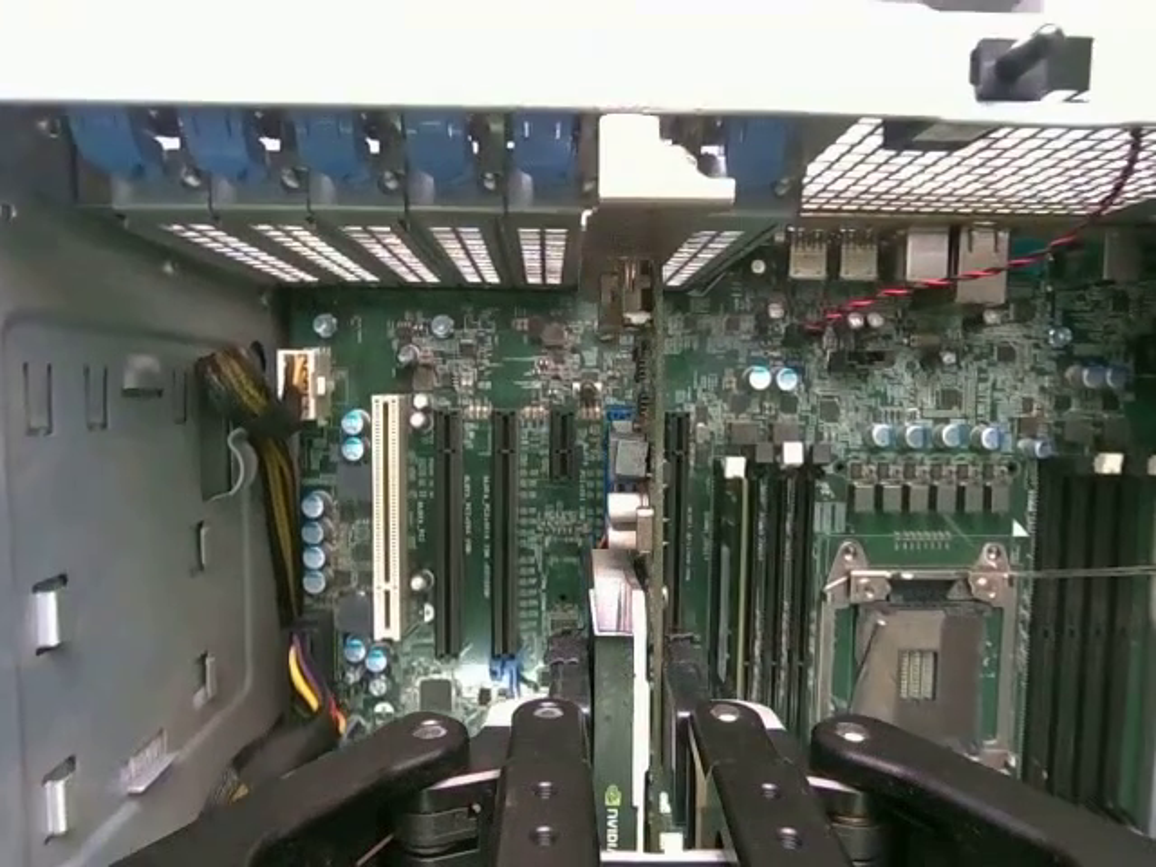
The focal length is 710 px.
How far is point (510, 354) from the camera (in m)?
0.256
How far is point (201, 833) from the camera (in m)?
0.076
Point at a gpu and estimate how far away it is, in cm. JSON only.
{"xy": [616, 723], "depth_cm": 13.3}
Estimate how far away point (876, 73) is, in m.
0.108
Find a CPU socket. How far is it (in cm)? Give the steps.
Position in the image: (913, 658)
Endpoints: (819, 652), (1014, 654)
Apparent span = sqrt((1014 - 819)^2 + (654 - 652)^2) = 195 px
Real span: about 7.7 cm
Depth = focal length * real span / apparent span = 710 * 7.7 / 195 = 28.0 cm
